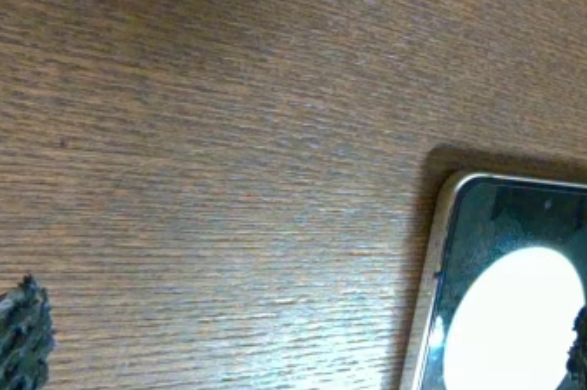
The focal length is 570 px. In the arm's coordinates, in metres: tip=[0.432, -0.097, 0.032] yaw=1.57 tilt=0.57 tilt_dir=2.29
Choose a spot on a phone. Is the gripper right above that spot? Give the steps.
Phone: pixel (525, 232)
Going straight down, the gripper lands at: (239, 254)
Gap right in the picture ≈ 0.084 m
Gap up in the picture ≈ -0.003 m
Picture right, in the arm's axes = (cos(yaw), sin(yaw)) = (cos(1.57), sin(1.57)) = (0.001, 1.000)
Picture up, in the arm's axes = (-sin(yaw), cos(yaw)) = (-1.000, 0.001)
Move = gap right * picture right + gap up * picture up = 0.084 * (0.001, 1.000) + (-0.003) * (-1.000, 0.001) = (0.003, 0.084) m
New position = tip + move = (0.432, -0.097) + (0.003, 0.084) = (0.435, -0.013) m
Distance to move = sqrt(0.003^2 + 0.084^2) = 0.084 m
Lined up (within 0.02 m)? 0.084 >= 0.02, so no
